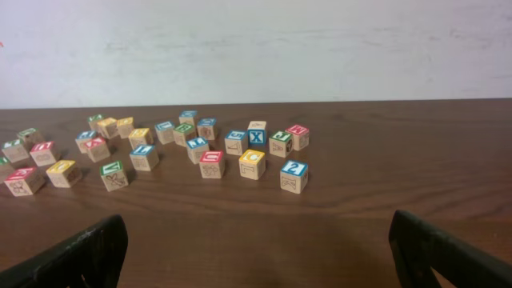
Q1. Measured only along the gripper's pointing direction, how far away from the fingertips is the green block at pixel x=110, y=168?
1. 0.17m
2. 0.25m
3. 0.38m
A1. 2

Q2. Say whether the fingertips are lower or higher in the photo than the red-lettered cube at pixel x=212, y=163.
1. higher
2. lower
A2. 2

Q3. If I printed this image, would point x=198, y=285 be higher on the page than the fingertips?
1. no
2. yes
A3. 1

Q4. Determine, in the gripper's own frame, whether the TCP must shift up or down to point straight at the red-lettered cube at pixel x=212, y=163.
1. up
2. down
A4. 2

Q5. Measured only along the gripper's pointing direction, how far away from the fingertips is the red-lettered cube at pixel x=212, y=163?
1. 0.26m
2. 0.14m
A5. 1

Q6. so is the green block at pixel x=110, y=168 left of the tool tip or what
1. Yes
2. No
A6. 1

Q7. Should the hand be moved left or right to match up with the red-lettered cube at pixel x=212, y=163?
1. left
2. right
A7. 1

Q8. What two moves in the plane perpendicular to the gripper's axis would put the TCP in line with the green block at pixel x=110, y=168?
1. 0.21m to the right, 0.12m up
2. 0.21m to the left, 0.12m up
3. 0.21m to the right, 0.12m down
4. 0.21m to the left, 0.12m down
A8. 4

